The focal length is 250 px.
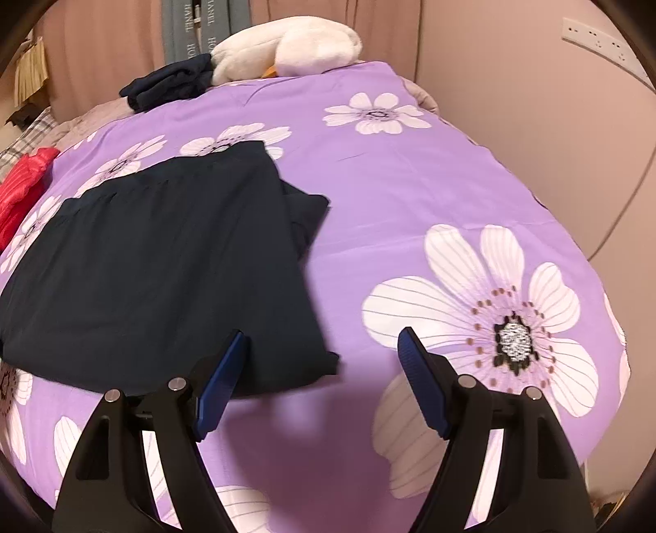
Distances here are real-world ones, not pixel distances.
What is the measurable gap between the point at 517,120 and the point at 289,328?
975 mm

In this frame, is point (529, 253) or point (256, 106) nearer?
point (529, 253)

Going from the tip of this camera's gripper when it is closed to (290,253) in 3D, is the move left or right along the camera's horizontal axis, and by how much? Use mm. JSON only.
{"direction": "left", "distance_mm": 24}

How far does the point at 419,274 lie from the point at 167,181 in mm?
314

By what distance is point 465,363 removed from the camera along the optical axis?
14.4 cm

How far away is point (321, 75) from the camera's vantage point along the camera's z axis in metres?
0.553

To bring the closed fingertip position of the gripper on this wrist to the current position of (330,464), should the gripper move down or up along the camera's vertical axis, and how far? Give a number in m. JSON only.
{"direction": "down", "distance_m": 0.076}

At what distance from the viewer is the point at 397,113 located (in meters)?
0.474

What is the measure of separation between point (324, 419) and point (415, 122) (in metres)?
0.529

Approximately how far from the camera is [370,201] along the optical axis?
259 mm

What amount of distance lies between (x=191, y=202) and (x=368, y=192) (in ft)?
0.616

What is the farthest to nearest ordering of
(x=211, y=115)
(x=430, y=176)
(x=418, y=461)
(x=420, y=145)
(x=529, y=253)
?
1. (x=211, y=115)
2. (x=420, y=145)
3. (x=430, y=176)
4. (x=529, y=253)
5. (x=418, y=461)

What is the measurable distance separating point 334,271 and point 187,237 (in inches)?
4.86

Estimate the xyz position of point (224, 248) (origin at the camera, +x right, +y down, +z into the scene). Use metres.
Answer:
(-0.073, -0.014, 0.174)

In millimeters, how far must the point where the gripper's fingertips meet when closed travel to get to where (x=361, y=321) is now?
50

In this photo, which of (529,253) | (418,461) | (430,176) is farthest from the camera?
(430,176)

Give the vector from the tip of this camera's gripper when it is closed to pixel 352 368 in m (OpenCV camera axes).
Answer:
(0.016, 0.028, 0.022)

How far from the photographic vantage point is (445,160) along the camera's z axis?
32.5 cm

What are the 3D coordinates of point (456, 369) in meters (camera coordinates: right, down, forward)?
(0.087, 0.068, 0.142)

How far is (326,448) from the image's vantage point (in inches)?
4.64

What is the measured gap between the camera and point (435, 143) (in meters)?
0.365

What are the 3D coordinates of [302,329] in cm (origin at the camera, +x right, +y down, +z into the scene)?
(-1.2, 3.3, 13.2)

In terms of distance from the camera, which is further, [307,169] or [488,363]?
[307,169]

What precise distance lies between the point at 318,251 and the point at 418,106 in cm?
57.0

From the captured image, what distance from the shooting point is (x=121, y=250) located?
18.2 cm

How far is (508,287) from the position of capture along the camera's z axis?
18.1 cm

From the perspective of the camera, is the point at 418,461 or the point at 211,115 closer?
the point at 418,461
